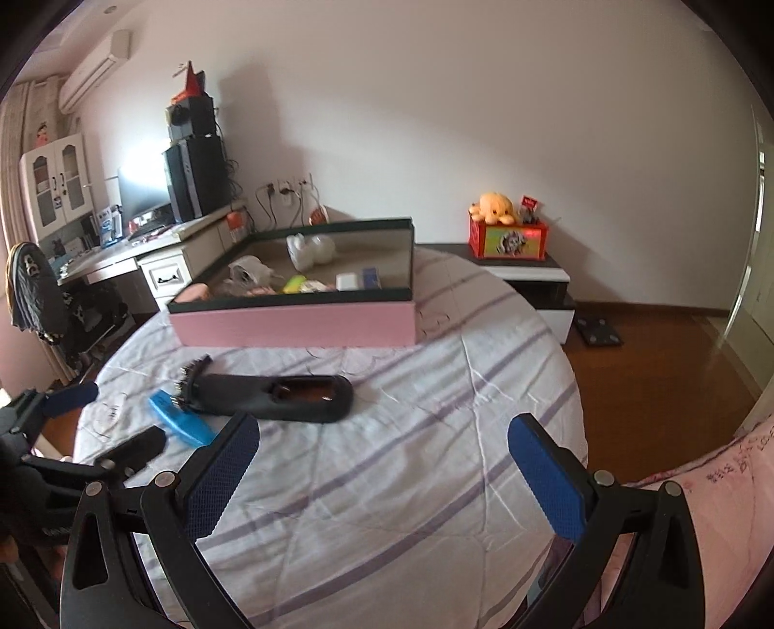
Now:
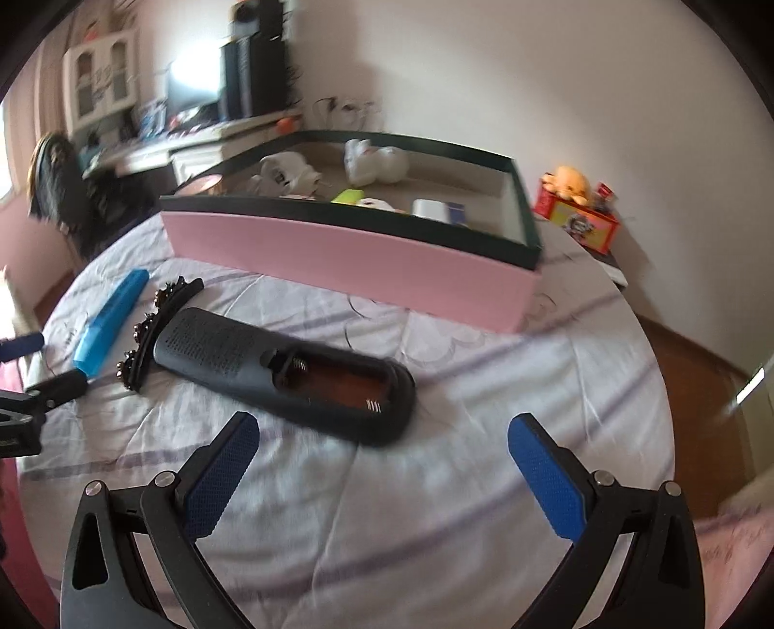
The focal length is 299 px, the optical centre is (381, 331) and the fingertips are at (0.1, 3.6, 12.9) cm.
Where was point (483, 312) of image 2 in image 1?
[391, 336]
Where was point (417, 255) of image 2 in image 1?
[342, 312]
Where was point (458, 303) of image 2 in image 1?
[372, 334]
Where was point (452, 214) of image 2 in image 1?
[365, 277]
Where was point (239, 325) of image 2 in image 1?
[243, 377]
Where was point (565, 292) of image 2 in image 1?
[457, 307]
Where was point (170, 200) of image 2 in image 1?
[173, 306]
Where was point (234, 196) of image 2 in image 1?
[218, 298]
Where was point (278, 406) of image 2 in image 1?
[276, 412]
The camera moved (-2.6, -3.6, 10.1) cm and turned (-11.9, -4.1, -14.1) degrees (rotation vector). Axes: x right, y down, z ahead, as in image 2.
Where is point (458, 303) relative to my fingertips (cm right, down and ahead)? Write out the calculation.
Same point in image 1: (372, 334)
Lens distortion: small
Without the rotation = (372, 334) rotated by (11.9, 4.1, 14.1) degrees = (401, 272)
Parallax in x = 401 − 458 = -57 px
Pixels from centre = 401 − 381 = 20 px
Depth = (focal length × move right − pixels from centre × move ahead) ÷ parallax = (299 × (-2.6) − 20 × 10.1) ÷ (-57) = (-777.4 − 202) ÷ (-57) = -979.4 ÷ (-57) = 17.2 cm
Right of the camera ≈ 4.6 cm
Down from the camera ≈ -1.7 cm
Offset = (right, down, depth) − fingertips = (4.6, -1.7, 17.2) − (0.1, 3.6, 12.9) = (4.5, -5.3, 4.3) cm
Is that point where the fingertips would close? no
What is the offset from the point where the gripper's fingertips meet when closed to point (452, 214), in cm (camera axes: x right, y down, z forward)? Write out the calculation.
Same point in image 1: (365, 277)
Lens distortion: too large to triangulate
Depth by eye ≈ 22.9 cm
Right of the camera ≈ 5.9 cm
Down from the camera ≈ -9.7 cm
Offset = (right, down, depth) − fingertips = (5.9, -9.7, 22.9) − (0.1, 3.6, 12.9) = (5.8, -13.3, 10.0) cm
Is that point where the fingertips would close? no
